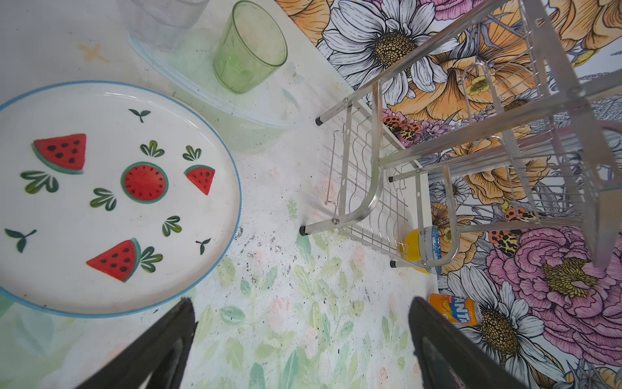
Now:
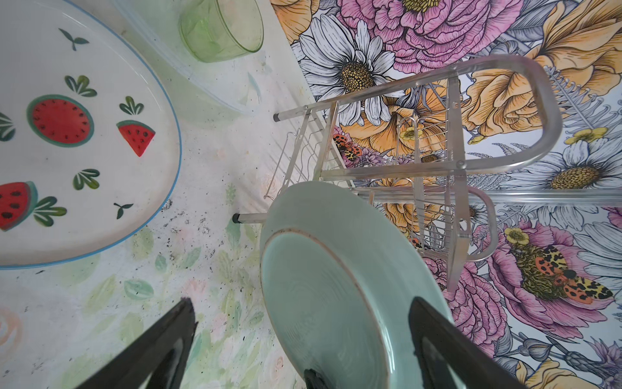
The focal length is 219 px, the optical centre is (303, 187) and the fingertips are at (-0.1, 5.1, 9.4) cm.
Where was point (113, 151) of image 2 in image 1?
[186, 196]
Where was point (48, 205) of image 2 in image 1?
[149, 254]
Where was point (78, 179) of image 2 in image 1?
[165, 227]
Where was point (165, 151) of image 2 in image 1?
[226, 184]
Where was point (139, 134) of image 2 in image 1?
[203, 175]
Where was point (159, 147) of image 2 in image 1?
[220, 181]
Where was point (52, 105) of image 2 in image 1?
[136, 172]
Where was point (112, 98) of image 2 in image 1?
[176, 151]
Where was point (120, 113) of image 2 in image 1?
[184, 162]
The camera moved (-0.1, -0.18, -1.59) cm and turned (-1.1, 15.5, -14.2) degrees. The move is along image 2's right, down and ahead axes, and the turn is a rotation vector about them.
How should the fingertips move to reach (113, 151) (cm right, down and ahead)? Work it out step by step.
Match in image 1: (186, 196)
Lens distortion: small
Without the rotation = (186, 196) rotated by (1.1, -15.5, 14.2) degrees = (97, 150)
Disparity in x = 97 - 113 = -16 px
Pixels from centre = 97 - 303 = -206 px
Depth = (focal length * move right - pixels from centre * move ahead) / disparity = (219 * (-0.1) - (-206) * (-1.59)) / (-16) = (-21.9 - 327.54) / (-16) = -349.44 / (-16) = 21.8 cm
Right of the camera ~ -18.9 cm
Down from the camera ~ -3.4 cm
Offset = (right, down, depth) - fingertips = (-18.9, -3.4, 21.8) - (-0.1, 5.1, 9.4) = (-18.8, -8.5, 12.4) cm
Would the fingertips close on that exact spot? no
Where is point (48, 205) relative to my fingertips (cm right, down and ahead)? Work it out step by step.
Match in image 1: (149, 254)
Lens distortion: small
Without the rotation = (149, 254) rotated by (1.1, -15.5, 14.2) degrees = (21, 209)
Disparity in x = 21 - 48 = -27 px
Pixels from centre = 21 - 303 = -282 px
Depth = (focal length * move right - pixels from centre * move ahead) / disparity = (219 * (-0.1) - (-282) * (-1.59)) / (-27) = (-21.9 - 448.38) / (-27) = -470.28 / (-27) = 17.4 cm
Right of the camera = (x - centre x) * depth / focal length = (48 - 303) * 17.4 / 219 = -20.3 cm
Down from the camera = (y - centre y) * depth / focal length = (205 - 187) * 17.4 / 219 = 1.4 cm
Offset = (right, down, depth) - fingertips = (-20.3, 1.4, 17.4) - (-0.1, 5.1, 9.4) = (-20.2, -3.7, 8.0) cm
Would the fingertips close on that exact spot? no
